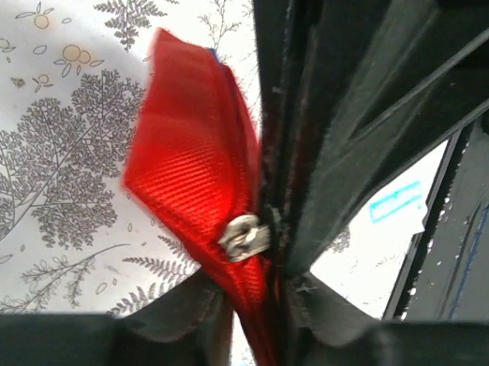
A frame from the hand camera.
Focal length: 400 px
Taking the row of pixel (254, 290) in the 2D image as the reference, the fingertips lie above it.
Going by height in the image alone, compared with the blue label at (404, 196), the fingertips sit lower.
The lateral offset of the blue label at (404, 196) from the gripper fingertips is 12.9 centimeters right.
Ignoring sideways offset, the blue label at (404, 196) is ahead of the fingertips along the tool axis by 15.1 centimeters.
